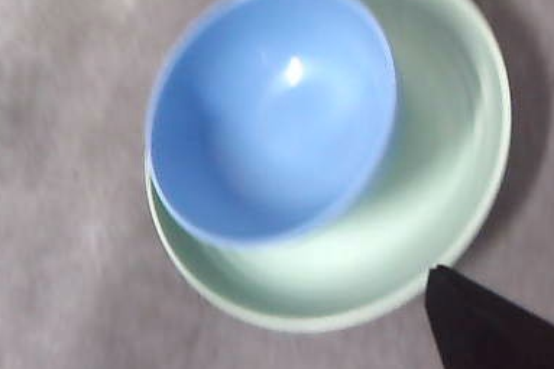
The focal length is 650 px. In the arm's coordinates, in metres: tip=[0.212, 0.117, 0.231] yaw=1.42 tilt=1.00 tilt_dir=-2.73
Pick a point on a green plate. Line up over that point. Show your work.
Green plate: at (340, 277)
Going straight down, the gripper lands at: (506, 365)
Offset right in the image ≈ -0.067 m
Offset up in the image ≈ 0.043 m
Image right, in the arm's axes = (cos(yaw), sin(yaw)) = (cos(1.42), sin(1.42)) = (0.150, 0.989)
Image up, in the arm's axes = (-sin(yaw), cos(yaw)) = (-0.989, 0.150)
Move = offset right * image right + offset up * image up = -0.067 * (0.150, 0.989) + 0.043 * (-0.989, 0.150) = (-0.053, -0.060) m
Target = tip + move = (0.212, 0.117) + (-0.053, -0.060) = (0.159, 0.057) m
Distance to move = sqrt((-0.053)^2 + (-0.060)^2) = 0.080 m
Lined up before moving (within 0.02 m)? 0.080 >= 0.02, so no
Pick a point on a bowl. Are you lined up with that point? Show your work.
Bowl: at (269, 117)
Going straight down, the gripper lands at: (506, 365)
Offset right in the image ≈ -0.096 m
Offset up in the image ≈ 0.134 m
Image right, in the arm's axes = (cos(yaw), sin(yaw)) = (cos(1.42), sin(1.42)) = (0.150, 0.989)
Image up, in the arm's axes = (-sin(yaw), cos(yaw)) = (-0.989, 0.150)
Move = offset right * image right + offset up * image up = -0.096 * (0.150, 0.989) + 0.134 * (-0.989, 0.150) = (-0.147, -0.075) m
Target = tip + move = (0.212, 0.117) + (-0.147, -0.075) = (0.065, 0.042) m
Distance to move = sqrt((-0.147)^2 + (-0.075)^2) = 0.165 m
Lined up (within 0.02 m)? 0.165 >= 0.02, so no
